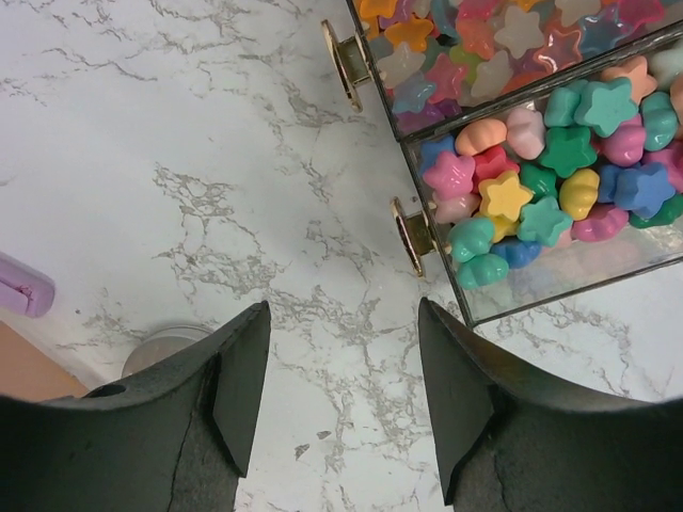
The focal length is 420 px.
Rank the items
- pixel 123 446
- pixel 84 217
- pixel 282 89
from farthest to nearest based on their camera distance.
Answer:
1. pixel 84 217
2. pixel 282 89
3. pixel 123 446

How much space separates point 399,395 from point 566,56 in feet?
0.638

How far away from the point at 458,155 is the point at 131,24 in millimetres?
188

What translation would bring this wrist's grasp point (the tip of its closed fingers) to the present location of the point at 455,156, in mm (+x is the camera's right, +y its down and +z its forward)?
(50, -64, 40)

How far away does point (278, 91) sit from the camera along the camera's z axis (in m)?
0.221

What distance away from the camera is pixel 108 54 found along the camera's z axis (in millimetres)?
230

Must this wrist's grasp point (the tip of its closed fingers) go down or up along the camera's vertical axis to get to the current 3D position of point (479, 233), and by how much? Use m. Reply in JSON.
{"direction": "up", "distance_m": 0.030}

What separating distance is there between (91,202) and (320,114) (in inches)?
5.91

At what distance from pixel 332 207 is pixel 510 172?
3.65 inches

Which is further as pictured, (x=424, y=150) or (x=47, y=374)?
(x=47, y=374)

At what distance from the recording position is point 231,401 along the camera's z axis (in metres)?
0.098

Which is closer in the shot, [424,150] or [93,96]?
[424,150]

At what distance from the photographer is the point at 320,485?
271 millimetres

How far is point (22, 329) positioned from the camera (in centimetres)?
27.9

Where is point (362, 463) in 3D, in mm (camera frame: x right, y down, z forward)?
(9, 130, 263)

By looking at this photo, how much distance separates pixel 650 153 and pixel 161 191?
0.251 meters

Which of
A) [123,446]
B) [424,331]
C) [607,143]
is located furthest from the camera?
[607,143]

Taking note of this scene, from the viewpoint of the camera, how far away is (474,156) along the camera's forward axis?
0.653 feet

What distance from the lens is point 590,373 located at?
229 millimetres

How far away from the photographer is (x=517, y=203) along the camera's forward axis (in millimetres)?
189

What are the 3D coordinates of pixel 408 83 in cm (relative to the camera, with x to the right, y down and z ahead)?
(2.7, -7.8, 18.7)

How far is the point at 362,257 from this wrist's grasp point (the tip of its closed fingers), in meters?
0.087

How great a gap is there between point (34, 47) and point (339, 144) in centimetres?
18.4

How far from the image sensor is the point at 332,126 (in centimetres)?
22.1

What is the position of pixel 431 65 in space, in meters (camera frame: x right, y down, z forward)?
(0.038, -0.086, 0.187)

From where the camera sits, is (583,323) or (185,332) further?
(185,332)

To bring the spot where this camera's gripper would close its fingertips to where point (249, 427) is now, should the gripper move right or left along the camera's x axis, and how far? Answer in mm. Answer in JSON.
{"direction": "left", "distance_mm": 26}
